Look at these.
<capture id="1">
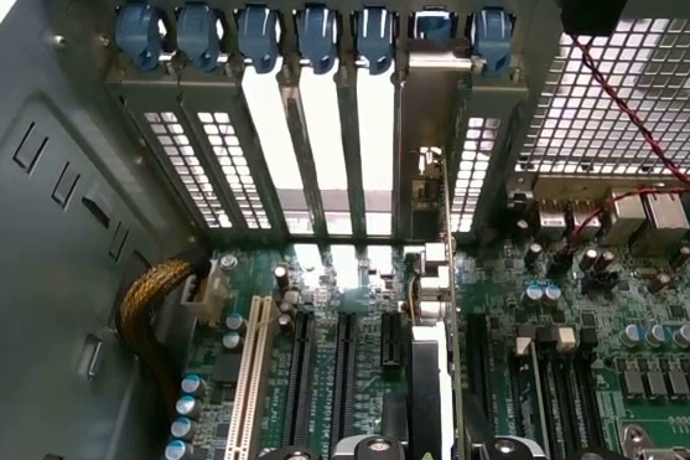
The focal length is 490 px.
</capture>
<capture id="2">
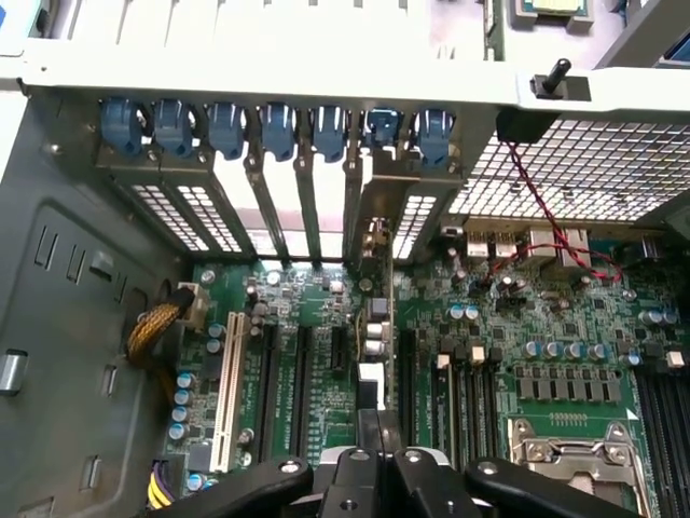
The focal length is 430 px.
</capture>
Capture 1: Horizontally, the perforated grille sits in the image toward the left.
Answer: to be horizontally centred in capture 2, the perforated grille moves left.
